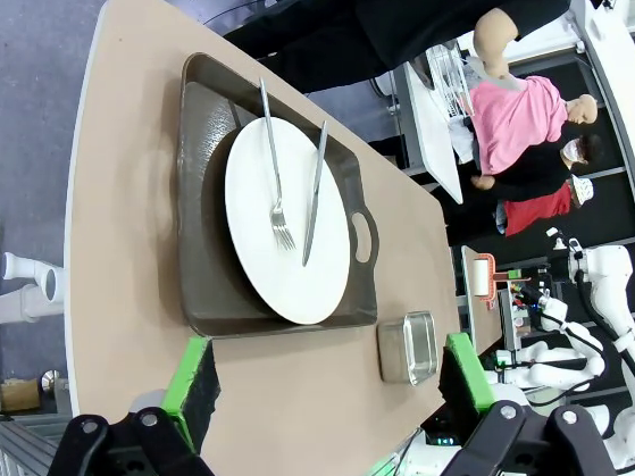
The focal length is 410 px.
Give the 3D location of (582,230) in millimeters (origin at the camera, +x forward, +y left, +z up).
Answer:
(3007, -2243, 59)

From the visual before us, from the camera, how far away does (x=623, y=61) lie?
268.5cm

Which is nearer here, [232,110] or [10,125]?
[232,110]

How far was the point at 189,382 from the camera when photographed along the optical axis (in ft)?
0.370

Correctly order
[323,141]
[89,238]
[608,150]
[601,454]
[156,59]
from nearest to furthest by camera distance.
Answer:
1. [601,454]
2. [89,238]
3. [156,59]
4. [323,141]
5. [608,150]

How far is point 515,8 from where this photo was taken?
0.831m

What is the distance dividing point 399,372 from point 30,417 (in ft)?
2.591

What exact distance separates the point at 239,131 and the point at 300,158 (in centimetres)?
10.3

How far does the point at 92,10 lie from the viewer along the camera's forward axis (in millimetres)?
1070

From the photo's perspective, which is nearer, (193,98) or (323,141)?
(193,98)

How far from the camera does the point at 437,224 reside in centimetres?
121.2

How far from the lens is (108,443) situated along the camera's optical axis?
8.7 centimetres

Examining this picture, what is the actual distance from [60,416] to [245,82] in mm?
838

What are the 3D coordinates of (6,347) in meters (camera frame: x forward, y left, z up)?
(0.754, 0.736, -0.261)

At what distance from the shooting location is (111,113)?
0.320 meters

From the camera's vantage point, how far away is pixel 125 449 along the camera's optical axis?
8.7cm

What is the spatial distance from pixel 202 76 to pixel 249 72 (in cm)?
10.9

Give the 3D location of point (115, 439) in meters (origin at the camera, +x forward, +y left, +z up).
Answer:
(0.089, 0.052, -0.052)

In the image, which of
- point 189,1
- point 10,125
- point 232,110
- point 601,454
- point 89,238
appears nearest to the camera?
point 601,454

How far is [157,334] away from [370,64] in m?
0.980

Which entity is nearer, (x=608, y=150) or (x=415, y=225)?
(x=415, y=225)

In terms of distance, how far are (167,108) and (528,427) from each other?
15.60 inches

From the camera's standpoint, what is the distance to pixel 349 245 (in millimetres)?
605
